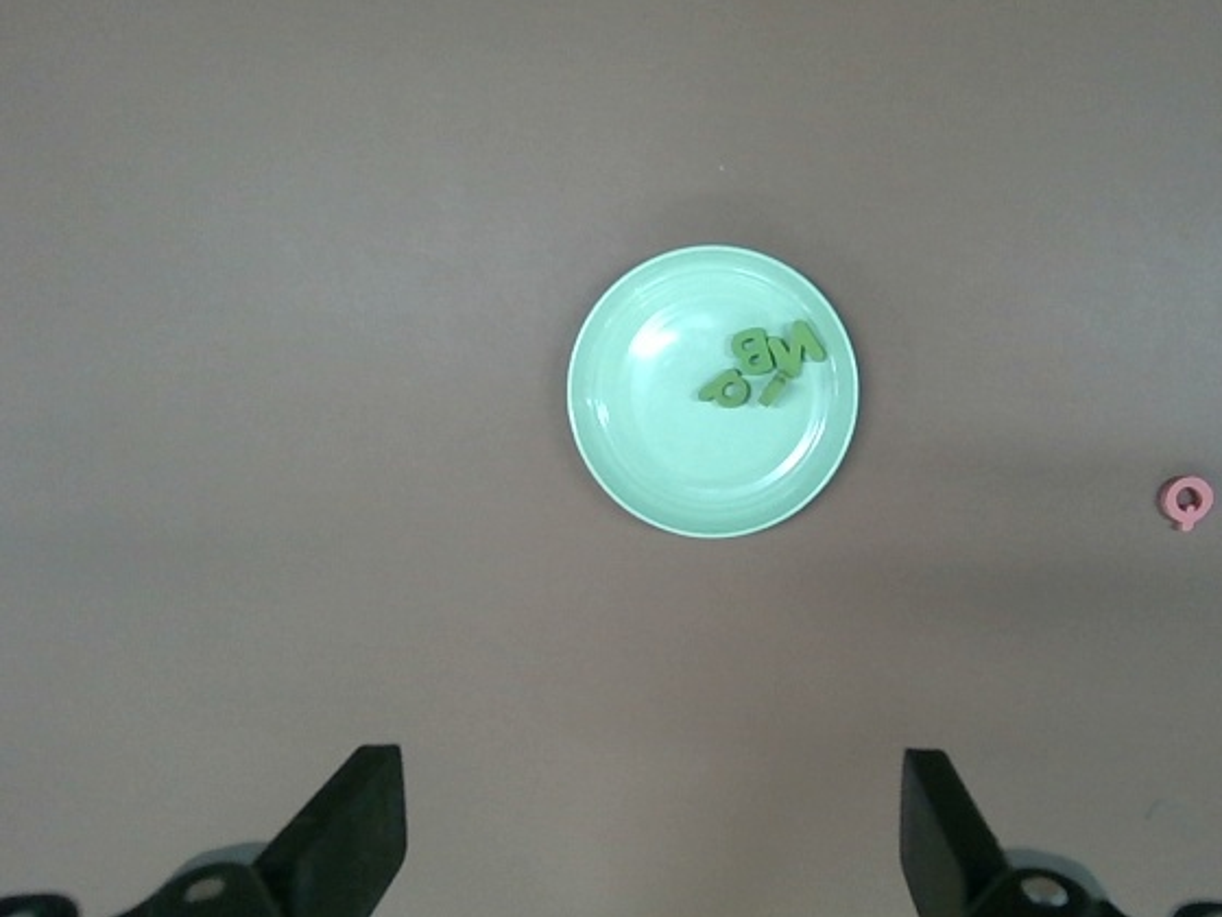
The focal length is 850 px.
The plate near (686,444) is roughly 19.8 cm across.
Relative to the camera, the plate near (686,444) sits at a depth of 60.6 cm.
